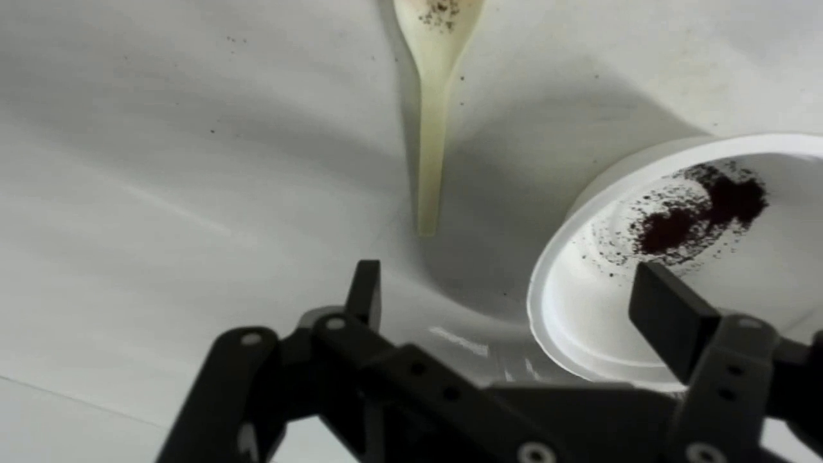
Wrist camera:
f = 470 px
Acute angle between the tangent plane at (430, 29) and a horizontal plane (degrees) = 8
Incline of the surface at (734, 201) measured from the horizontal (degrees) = 2
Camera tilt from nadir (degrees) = 39
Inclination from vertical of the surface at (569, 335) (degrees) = 25
